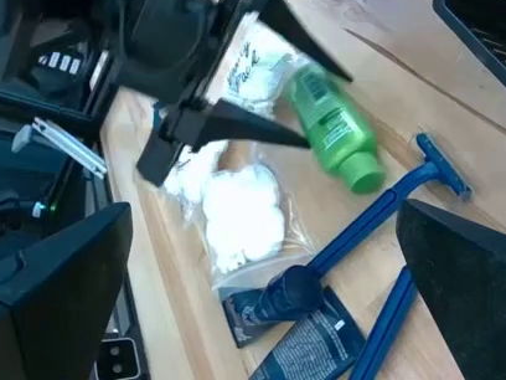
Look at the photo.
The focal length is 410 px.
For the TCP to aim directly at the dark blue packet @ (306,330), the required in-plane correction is 3 cm right and 13 cm down.
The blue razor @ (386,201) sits 12 cm from the gripper's fingertips.
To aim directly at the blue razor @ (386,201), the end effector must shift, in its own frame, down.
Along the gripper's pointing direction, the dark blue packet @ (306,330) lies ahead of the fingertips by 10 cm.
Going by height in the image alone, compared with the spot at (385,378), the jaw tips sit higher.
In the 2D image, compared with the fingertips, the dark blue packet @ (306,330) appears lower.
